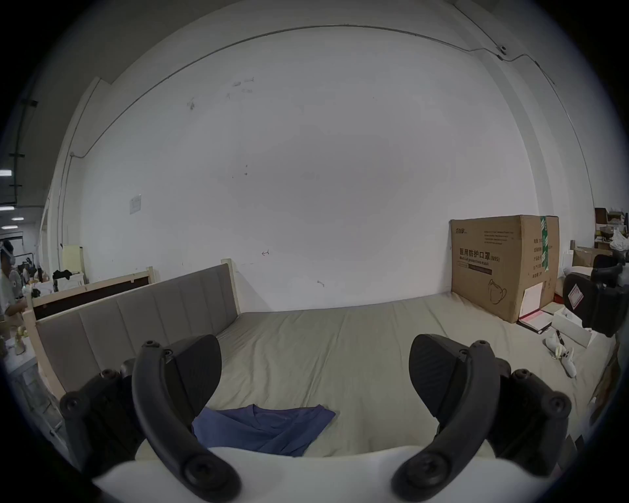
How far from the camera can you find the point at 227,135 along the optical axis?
1082 mm

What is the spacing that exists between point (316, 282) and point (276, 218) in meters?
0.462

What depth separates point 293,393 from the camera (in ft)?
1.463

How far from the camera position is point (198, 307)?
0.747 metres

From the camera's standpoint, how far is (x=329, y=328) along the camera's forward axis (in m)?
0.849

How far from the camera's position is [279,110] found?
3.406 feet

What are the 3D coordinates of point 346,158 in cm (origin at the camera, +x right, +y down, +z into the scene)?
(19.2, -58.1, 104.3)

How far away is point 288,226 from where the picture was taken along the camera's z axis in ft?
3.641

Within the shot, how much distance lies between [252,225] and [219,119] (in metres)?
0.919

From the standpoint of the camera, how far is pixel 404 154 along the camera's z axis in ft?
3.299

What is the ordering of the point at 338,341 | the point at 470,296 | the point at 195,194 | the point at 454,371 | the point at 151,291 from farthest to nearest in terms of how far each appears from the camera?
the point at 195,194 > the point at 470,296 > the point at 338,341 > the point at 151,291 > the point at 454,371

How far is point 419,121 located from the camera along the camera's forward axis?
3.153ft

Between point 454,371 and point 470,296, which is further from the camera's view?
point 470,296

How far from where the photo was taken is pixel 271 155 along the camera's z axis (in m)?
1.075

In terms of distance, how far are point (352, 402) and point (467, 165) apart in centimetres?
154.0

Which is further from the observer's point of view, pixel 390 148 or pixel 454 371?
pixel 390 148

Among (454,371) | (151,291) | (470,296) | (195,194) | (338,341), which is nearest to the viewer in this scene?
(454,371)

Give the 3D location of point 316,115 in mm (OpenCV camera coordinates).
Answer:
(12, -915, 1024)

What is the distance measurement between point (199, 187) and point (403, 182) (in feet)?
4.574

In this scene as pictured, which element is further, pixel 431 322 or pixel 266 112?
pixel 266 112

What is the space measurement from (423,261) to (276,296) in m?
0.967

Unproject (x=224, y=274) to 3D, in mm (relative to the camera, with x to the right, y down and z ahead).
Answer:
(-548, 137, 1043)

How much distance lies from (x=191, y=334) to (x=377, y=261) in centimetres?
106.7
